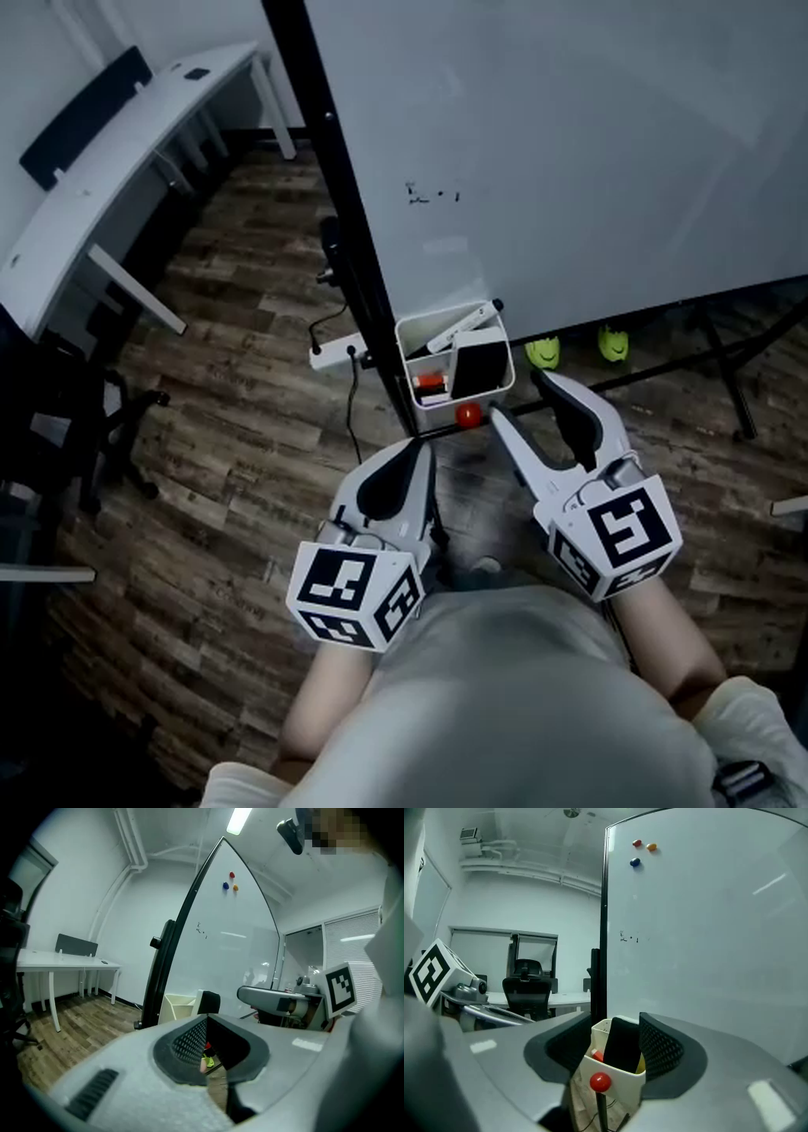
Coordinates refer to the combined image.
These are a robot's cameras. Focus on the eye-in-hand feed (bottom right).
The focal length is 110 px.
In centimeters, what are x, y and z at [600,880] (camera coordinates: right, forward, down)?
(-14.3, 192.9, -177.5)

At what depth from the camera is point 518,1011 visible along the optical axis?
3.629 ft

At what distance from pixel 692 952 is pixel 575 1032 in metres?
0.215

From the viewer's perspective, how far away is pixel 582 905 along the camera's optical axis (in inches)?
84.85

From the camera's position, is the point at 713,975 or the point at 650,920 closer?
the point at 713,975

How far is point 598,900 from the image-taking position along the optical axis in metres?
2.290

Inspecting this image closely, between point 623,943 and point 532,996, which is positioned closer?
point 623,943

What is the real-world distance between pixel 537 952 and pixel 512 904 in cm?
102.5

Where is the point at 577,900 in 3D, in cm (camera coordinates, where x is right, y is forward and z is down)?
(-60.9, 209.7, -140.1)

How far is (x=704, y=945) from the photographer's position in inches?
6.38

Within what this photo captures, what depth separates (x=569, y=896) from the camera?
201.0cm

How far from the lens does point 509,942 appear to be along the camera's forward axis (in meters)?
1.762

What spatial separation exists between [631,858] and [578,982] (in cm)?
225.0

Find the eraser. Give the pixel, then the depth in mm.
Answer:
(622, 1044), 147 mm

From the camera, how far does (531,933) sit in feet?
6.082

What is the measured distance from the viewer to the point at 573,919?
2.130m

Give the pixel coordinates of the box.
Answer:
(619, 1075)

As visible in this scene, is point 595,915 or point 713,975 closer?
point 713,975

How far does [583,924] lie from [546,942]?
2.711 ft
